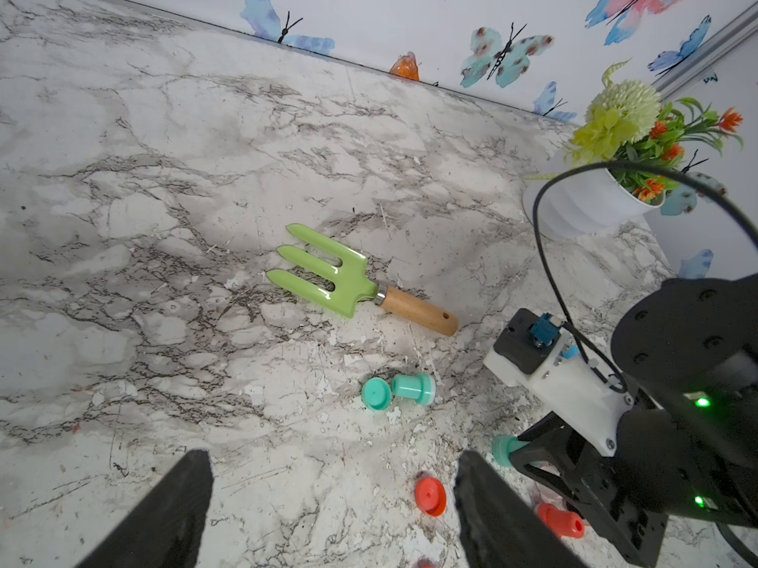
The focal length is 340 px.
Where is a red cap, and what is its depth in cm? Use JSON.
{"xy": [430, 493], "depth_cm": 28.9}
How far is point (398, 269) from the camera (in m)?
0.372
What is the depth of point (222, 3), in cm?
41.2
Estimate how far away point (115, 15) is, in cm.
36.2
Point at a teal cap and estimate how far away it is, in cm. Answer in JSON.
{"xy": [376, 392], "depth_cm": 30.4}
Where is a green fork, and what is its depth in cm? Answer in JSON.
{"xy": [356, 289], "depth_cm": 33.5}
